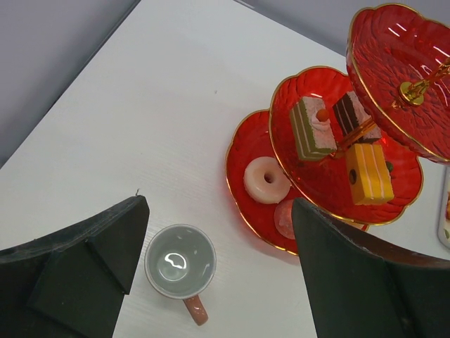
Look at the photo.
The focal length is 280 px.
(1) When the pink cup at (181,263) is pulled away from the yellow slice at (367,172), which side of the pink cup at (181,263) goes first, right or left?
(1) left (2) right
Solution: (1) left
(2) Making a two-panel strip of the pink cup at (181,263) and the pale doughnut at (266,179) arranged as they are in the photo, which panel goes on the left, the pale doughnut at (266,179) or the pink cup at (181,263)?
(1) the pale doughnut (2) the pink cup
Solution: (2) the pink cup
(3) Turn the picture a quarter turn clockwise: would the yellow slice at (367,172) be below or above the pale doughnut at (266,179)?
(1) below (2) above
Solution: (1) below
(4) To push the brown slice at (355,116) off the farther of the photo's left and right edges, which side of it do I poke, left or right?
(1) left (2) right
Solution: (2) right
